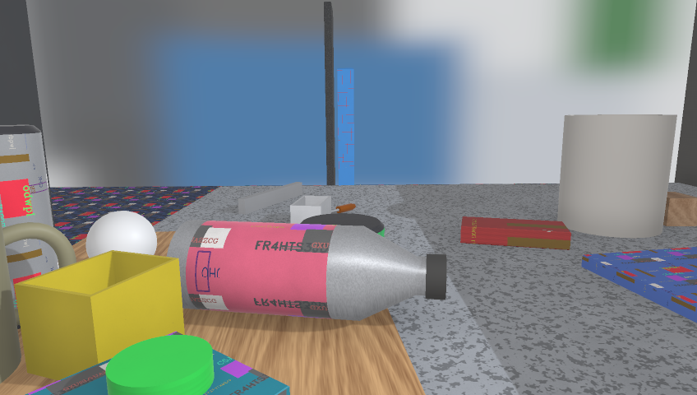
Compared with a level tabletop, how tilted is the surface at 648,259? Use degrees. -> 0
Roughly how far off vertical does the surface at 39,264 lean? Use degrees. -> 0
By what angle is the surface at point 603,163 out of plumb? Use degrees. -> 0
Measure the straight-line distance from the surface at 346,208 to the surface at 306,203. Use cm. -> 6.3
